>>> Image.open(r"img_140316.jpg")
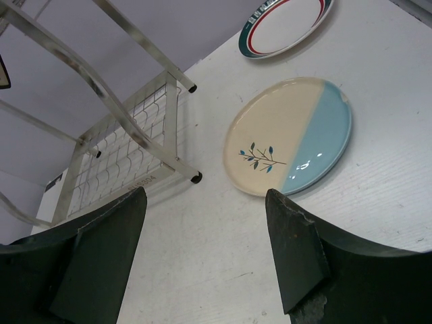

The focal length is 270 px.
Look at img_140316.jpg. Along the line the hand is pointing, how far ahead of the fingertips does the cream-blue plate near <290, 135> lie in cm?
I'd say 20.1 cm.
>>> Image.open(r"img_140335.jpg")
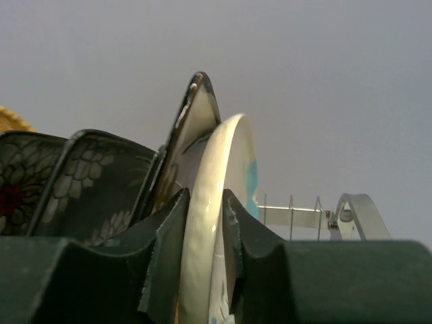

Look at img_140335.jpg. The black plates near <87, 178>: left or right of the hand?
Confirmed: left.
